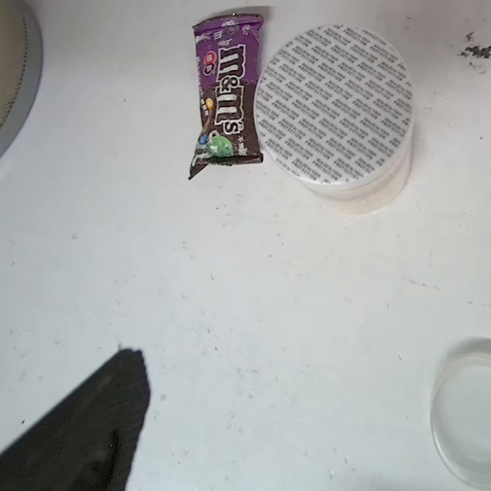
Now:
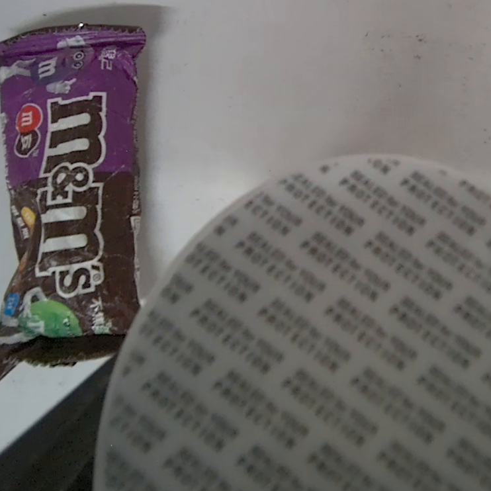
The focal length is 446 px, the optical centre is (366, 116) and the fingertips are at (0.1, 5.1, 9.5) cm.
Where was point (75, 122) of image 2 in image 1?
[231, 58]
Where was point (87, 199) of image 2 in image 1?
[237, 92]
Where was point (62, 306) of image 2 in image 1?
[225, 138]
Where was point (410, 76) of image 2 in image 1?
[402, 37]
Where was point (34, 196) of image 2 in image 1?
[213, 90]
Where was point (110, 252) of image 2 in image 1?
[246, 117]
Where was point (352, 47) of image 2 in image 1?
[370, 23]
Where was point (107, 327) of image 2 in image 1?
[244, 150]
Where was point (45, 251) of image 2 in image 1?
[219, 113]
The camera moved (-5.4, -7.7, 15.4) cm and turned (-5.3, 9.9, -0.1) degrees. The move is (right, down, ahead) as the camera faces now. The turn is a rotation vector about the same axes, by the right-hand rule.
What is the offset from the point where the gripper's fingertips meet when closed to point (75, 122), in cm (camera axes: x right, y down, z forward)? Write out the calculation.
Match in image 1: (231, 58)
Lens distortion: small, but non-square pixels can throw off triangulation
Depth ~ 17.3 cm
Right of the camera = (x - centre x) * depth / focal length = (75 - 366) * 17.3 / 446 = -11.3 cm
Down from the camera = (y - centre y) * depth / focal length = (122 - 116) * 17.3 / 446 = 0.2 cm
From the fingertips = (right, down, depth) - fingertips = (-11.3, 0.2, 17.3) - (0.1, 5.1, 9.5) = (-11.4, -4.9, 7.8) cm
Is that point where the fingertips would close? no
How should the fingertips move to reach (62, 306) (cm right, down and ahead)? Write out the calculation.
Match in image 1: (225, 138)
Lens distortion: small
Without the rotation = (225, 138) rotated by (5.3, -9.9, 0.1) degrees = (134, 96)
Shift in y = 96 - 306 = -210 px
Pixels from centre = 96 - 116 = -20 px
Depth = (focal length * move down - pixels from centre * move ahead) / shift = (446 * (-7.7) - (-20) * 15.4) / (-210) = (-3434.2 - (-308)) / (-210) = -3126.2 / (-210) = 14.9 cm
Right of the camera ~ -10.2 cm
Down from the camera ~ 5.9 cm
From the fingertips = (right, down, depth) - fingertips = (-10.2, 5.9, 14.9) - (0.1, 5.1, 9.5) = (-10.3, 0.8, 5.4) cm
Is that point where the fingertips would close? no
